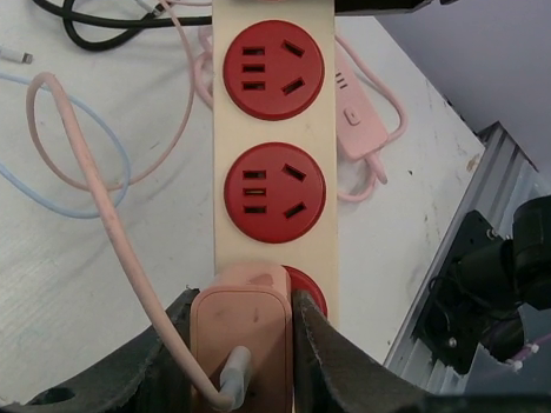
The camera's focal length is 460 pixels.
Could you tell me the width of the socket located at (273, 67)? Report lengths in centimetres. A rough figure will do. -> about 4 cm
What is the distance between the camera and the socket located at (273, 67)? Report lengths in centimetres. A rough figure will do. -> about 17 cm
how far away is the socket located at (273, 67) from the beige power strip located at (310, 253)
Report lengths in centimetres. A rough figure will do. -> about 7 cm
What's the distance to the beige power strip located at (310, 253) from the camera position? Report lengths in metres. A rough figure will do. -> about 0.17 m
